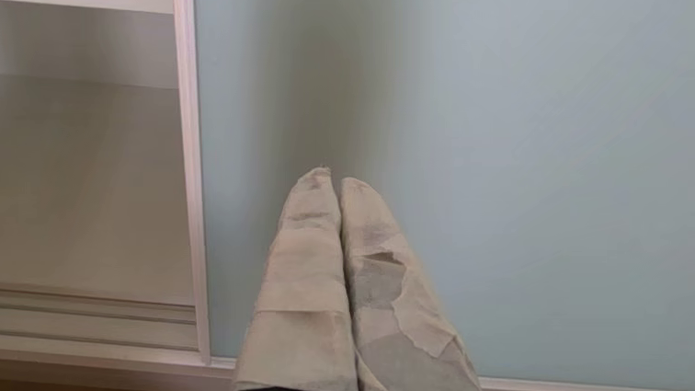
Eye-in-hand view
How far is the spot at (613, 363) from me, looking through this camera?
The depth is 31.4in.
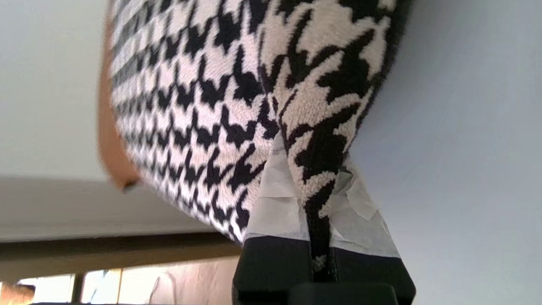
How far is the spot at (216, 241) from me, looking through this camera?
The depth is 35.2in.
